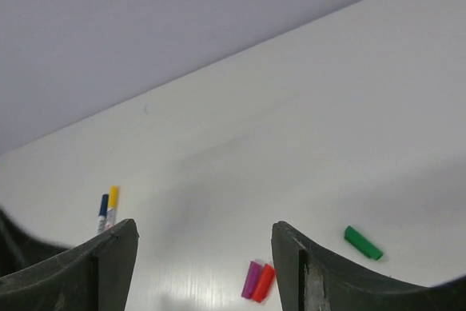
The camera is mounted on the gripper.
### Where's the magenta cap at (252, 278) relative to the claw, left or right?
right

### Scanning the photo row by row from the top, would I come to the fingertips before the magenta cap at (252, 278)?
yes

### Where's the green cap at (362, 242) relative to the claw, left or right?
right

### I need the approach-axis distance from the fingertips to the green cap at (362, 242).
0.077 m

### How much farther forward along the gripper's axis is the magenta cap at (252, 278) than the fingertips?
0.062 m

